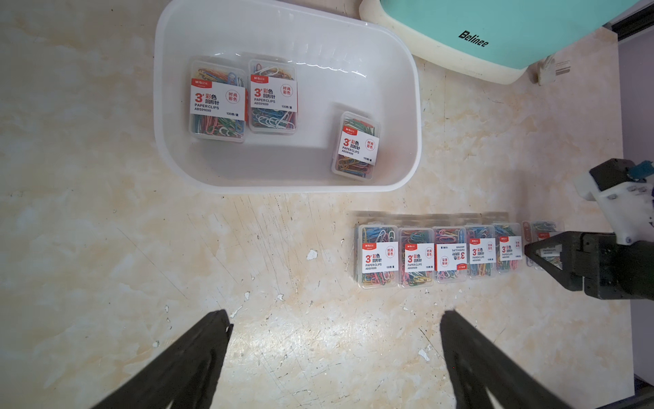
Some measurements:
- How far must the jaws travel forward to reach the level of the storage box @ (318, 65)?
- The forward distance from the fingertips along the gripper's pointing direction to the storage box @ (318, 65) is 25.2 cm.
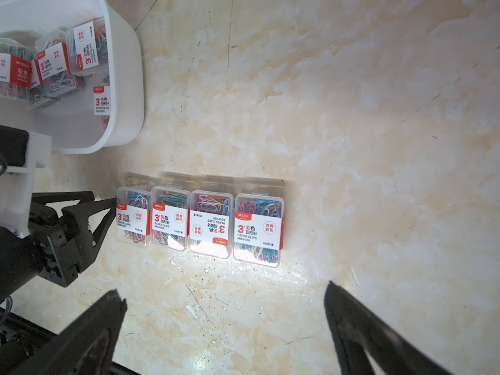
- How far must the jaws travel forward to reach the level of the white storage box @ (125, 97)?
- The forward distance from the fingertips along the gripper's pointing direction to the white storage box @ (125, 97) is 17.5 cm.
